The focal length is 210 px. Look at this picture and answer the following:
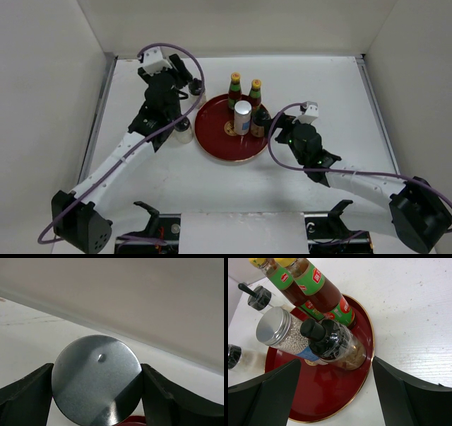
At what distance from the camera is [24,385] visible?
0.099 metres

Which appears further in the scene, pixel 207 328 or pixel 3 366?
pixel 207 328

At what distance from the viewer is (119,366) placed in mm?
129

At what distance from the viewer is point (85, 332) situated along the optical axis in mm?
606

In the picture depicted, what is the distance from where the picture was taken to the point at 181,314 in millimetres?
567

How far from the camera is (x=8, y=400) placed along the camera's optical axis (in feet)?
0.264

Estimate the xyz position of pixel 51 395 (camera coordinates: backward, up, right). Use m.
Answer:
(-0.136, -0.036, -0.040)

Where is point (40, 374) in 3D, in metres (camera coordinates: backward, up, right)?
(-0.117, -0.019, -0.041)

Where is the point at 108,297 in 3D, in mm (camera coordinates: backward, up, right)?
(-570, 120, -11)

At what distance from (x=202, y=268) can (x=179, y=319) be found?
15.6 centimetres

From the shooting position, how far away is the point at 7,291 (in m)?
0.615

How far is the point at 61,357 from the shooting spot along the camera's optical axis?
0.127 metres

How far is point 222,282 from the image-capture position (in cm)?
47.7

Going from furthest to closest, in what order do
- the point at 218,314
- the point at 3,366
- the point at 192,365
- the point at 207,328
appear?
the point at 192,365 > the point at 207,328 > the point at 218,314 > the point at 3,366

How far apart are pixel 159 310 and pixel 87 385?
48.0 centimetres

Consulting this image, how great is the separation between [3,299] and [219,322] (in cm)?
59.5

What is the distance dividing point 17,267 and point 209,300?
1.653 ft

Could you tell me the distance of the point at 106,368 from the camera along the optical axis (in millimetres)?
127

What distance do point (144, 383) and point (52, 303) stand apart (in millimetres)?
547

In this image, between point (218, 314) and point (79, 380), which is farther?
point (218, 314)

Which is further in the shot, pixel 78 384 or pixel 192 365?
pixel 192 365

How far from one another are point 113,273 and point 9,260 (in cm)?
28.0

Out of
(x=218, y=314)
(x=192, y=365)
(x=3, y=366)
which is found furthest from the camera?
(x=192, y=365)
